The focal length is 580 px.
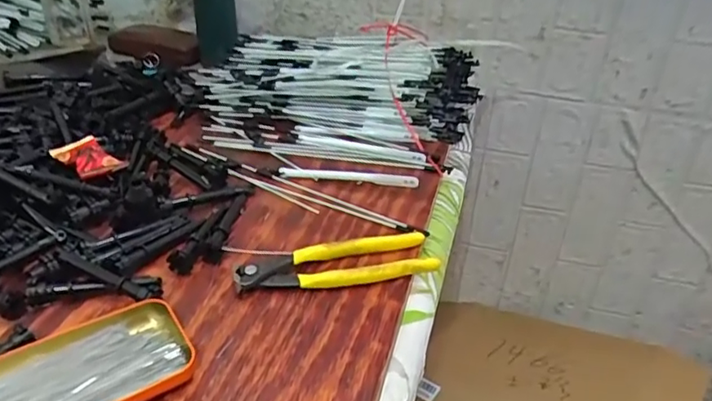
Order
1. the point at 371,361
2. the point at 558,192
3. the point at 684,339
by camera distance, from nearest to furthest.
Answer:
the point at 371,361 < the point at 558,192 < the point at 684,339

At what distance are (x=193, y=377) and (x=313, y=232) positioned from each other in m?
0.18

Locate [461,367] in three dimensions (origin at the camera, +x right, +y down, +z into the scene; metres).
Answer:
(0.176, 0.279, 0.971)

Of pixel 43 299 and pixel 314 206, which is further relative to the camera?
pixel 314 206

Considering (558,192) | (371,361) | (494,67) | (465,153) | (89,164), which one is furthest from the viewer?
(558,192)

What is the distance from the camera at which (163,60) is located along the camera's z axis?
2.971 feet

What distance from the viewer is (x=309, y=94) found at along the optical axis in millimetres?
715

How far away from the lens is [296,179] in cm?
60.5

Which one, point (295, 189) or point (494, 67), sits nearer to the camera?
point (295, 189)

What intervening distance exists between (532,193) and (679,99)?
27.5cm

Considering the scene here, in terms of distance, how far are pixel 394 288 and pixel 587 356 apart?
0.67 metres

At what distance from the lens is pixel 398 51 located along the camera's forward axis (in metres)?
0.76

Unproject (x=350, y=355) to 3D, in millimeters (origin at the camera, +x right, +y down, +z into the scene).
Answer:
(-4, 109, 405)

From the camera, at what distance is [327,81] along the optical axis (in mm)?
731

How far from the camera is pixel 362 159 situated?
0.65 metres

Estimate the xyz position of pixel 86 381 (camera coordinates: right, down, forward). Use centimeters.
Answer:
(-17.7, 12.0, 37.4)

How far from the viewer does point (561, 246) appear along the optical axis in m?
1.10

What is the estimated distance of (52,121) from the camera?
60.5 centimetres

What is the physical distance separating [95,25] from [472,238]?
821mm

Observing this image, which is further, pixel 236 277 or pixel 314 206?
pixel 314 206

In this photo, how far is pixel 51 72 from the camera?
812 millimetres

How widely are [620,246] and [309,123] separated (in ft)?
2.22

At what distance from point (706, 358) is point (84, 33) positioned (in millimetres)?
1312
